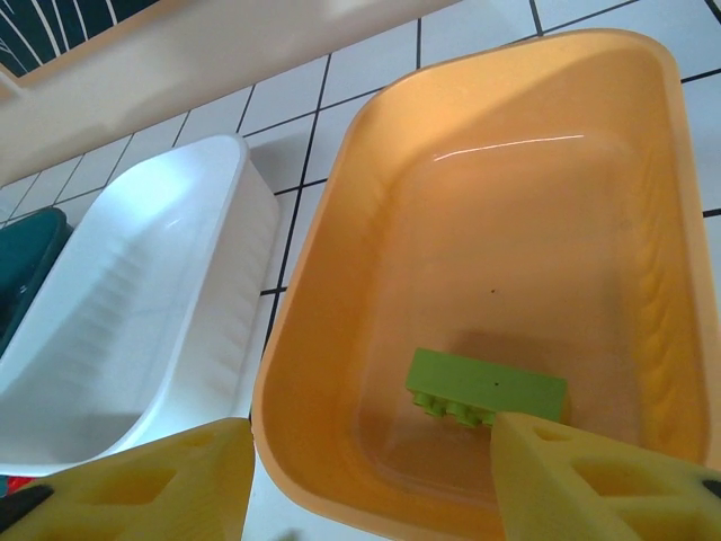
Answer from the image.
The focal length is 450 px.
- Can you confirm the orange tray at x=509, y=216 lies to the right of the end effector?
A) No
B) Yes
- B
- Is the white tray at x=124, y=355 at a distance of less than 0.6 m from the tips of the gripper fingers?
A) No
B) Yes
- B
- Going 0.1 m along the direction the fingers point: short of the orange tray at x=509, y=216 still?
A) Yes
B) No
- A
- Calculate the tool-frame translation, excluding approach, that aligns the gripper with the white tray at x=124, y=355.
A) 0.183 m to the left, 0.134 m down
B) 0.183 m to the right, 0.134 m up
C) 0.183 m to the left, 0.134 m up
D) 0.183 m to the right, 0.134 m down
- A
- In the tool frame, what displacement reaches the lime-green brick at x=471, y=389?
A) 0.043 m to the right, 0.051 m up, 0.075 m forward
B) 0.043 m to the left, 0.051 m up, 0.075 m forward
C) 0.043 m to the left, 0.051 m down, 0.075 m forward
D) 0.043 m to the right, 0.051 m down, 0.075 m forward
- D
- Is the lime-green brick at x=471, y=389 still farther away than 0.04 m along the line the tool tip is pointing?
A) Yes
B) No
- A
